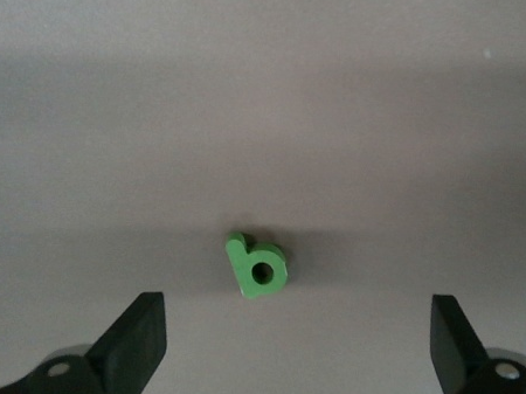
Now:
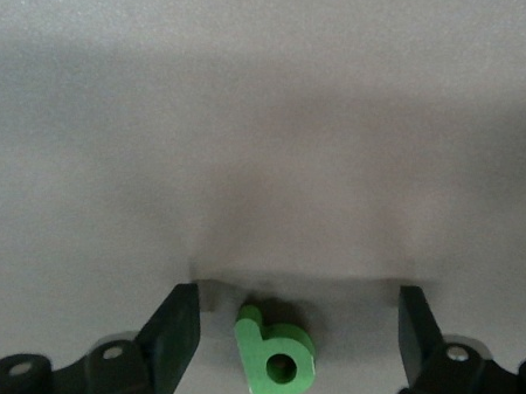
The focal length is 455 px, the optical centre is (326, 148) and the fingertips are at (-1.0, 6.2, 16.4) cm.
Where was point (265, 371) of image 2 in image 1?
[251, 276]
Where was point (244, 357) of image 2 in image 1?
[235, 267]
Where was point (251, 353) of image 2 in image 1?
[240, 264]
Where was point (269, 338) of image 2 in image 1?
[251, 251]
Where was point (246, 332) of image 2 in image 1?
[234, 249]
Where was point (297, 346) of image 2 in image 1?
[272, 256]
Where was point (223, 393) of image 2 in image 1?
[223, 297]
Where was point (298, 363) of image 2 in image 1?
[274, 267]
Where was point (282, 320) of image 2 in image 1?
[261, 240]
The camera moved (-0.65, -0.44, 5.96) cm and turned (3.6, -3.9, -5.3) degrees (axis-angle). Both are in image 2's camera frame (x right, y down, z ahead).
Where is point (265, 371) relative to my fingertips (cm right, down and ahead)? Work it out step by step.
Match in image 1: (251, 276)
Lens distortion: small
With the camera's turn undone = (251, 276) rotated by (-3.6, 3.9, 5.3) degrees = (268, 300)
Shift in y = 300 − 371 = -71 px
Pixels from centre = 300 − 148 = 152 px
Depth = (focal length × move down − pixels from centre × move ahead) / shift = (455 × (-0.44) − 152 × 5.96) / (-71) = (-200.2 − 905.92) / (-71) = -1106.12 / (-71) = 15.6 cm
Right of the camera = (x − centre x) × depth / focal length = (265 − 326) × 15.6 / 455 = -2.1 cm
Down from the camera = (y − centre y) × depth / focal length = (371 − 148) × 15.6 / 455 = 7.6 cm
From the fingertips = (right, down, depth) − fingertips = (-2.1, 7.6, 15.6) − (-1.0, 6.2, 16.4) = (-1.1, 1.4, -0.8) cm
Would closing now pinch that exact spot? maybe
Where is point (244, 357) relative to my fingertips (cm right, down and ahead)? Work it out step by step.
Match in image 1: (235, 267)
Lens distortion: small
With the camera's turn undone = (235, 267) rotated by (-3.6, 3.9, 5.3) degrees = (254, 289)
Shift in y = 289 − 357 = -68 px
Pixels from centre = 289 − 148 = 141 px
Depth = (focal length × move down − pixels from centre × move ahead) / shift = (455 × (-0.44) − 141 × 5.96) / (-68) = (-200.2 − 840.36) / (-68) = -1040.56 / (-68) = 15.3 cm
Right of the camera = (x − centre x) × depth / focal length = (244 − 326) × 15.3 / 455 = -2.8 cm
Down from the camera = (y − centre y) × depth / focal length = (357 − 148) × 15.3 / 455 = 7.0 cm
From the fingertips = (right, down, depth) − fingertips = (-2.8, 7.0, 15.3) − (-1.0, 6.2, 16.4) = (-1.8, 0.8, -1.1) cm
Would closing now pinch that exact spot? yes
